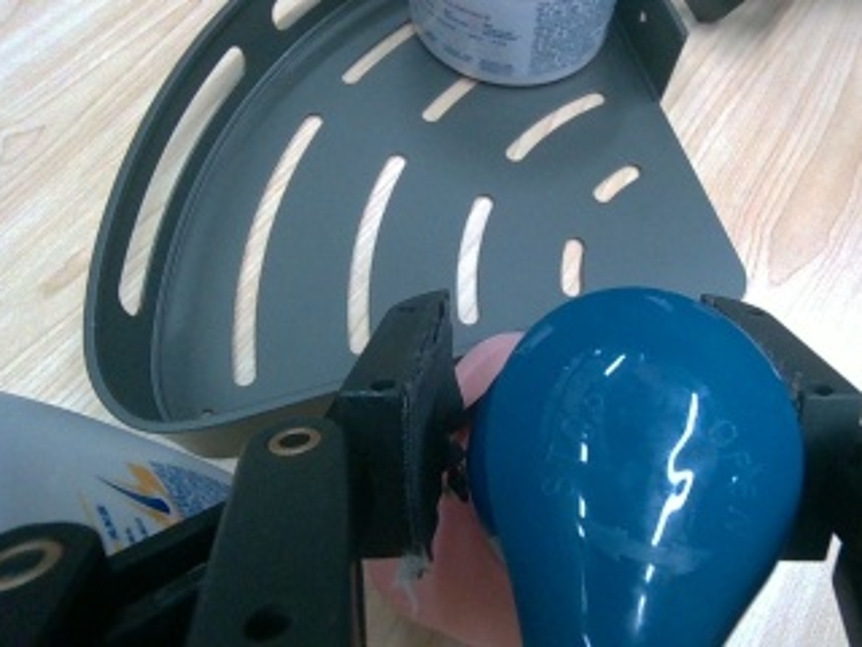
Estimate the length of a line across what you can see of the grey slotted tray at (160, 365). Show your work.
True size ≈ 22.1 cm
Edge pixels: (96, 251), (658, 110)
Size in pixels = √((658 − 96)² + (251 − 110)²) = 579 px
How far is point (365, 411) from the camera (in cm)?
7.6
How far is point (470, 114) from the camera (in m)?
0.25
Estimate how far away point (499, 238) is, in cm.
23.2
